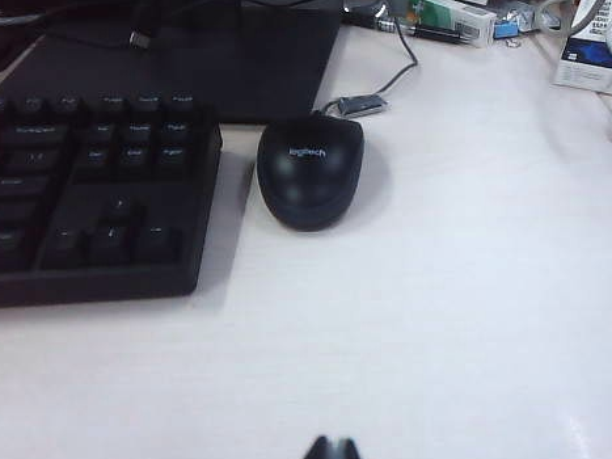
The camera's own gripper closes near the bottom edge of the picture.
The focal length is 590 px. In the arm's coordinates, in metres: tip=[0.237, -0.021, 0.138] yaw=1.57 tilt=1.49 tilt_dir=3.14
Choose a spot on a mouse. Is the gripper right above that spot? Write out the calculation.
Mouse: at (309, 156)
Going straight down, the gripper lands: below the picture
Gap right in the picture ~ -0.038 m
Gap up in the picture ~ 0.232 m
Picture right, in the arm's axes = (cos(yaw), sin(yaw)) = (cos(1.57), sin(1.57)) = (0.001, 1.000)
Picture up, in the arm's axes = (-sin(yaw), cos(yaw)) = (-1.000, 0.001)
Move = gap right * picture right + gap up * picture up = -0.038 * (0.001, 1.000) + 0.232 * (-1.000, 0.001) = (-0.232, -0.038) m
Target = tip + move = (0.237, -0.021) + (-0.232, -0.038) = (0.005, -0.059) m
Length of the move = sqrt((-0.232)**2 + (-0.038)**2) = 0.235 m
Lined up (within 0.02 m)? 0.235 >= 0.02, so no
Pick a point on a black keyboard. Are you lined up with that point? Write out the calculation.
Black keyboard: at (88, 196)
Going straight down, the gripper lands: below the picture
Gap right in the picture ~ -0.143 m
Gap up in the picture ~ 0.191 m
Picture right, in the arm's axes = (cos(yaw), sin(yaw)) = (cos(1.57), sin(1.57)) = (0.001, 1.000)
Picture up, in the arm's axes = (-sin(yaw), cos(yaw)) = (-1.000, 0.001)
Move = gap right * picture right + gap up * picture up = -0.143 * (0.001, 1.000) + 0.191 * (-1.000, 0.001) = (-0.191, -0.143) m
Target = tip + move = (0.237, -0.021) + (-0.191, -0.143) = (0.046, -0.164) m
Length of the move = sqrt((-0.191)**2 + (-0.143)**2) = 0.239 m
Lined up (within 0.02 m)? 0.239 >= 0.02, so no
